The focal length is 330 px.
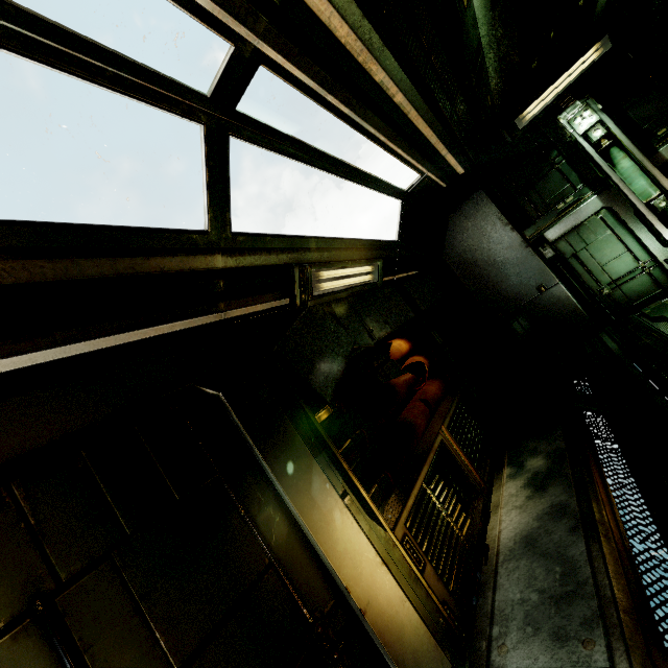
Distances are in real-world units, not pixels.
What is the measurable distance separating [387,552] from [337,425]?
1038mm

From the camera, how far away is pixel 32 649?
3.46ft

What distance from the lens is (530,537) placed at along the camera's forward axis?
8.93 ft

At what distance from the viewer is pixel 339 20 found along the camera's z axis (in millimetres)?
1923

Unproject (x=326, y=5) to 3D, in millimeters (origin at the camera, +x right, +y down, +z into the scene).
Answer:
(-42, -1770, 1801)

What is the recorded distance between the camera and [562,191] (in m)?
6.88

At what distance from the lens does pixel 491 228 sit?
7.61 m

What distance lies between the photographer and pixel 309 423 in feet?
7.71

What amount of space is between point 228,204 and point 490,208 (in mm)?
7111

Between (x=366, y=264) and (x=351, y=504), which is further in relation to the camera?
(x=366, y=264)

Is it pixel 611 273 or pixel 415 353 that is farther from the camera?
pixel 611 273

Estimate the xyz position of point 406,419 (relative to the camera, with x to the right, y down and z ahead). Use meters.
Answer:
(0.74, 0.87, 3.42)

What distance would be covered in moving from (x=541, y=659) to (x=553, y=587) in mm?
466

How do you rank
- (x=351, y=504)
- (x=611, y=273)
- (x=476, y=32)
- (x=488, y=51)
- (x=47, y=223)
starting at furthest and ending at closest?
(x=611, y=273) > (x=488, y=51) > (x=476, y=32) > (x=351, y=504) > (x=47, y=223)

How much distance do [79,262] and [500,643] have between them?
3218 mm

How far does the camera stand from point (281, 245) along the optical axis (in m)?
2.71

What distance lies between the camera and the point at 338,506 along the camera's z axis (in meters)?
1.99

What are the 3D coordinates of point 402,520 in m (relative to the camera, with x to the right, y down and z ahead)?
(0.50, 1.36, 2.43)

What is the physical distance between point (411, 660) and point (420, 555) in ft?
2.09

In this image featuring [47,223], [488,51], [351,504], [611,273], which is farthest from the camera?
[611,273]

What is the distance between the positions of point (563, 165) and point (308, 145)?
6.62 meters

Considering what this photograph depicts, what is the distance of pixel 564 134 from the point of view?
6.64 m

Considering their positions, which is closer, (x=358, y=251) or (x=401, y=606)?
(x=401, y=606)
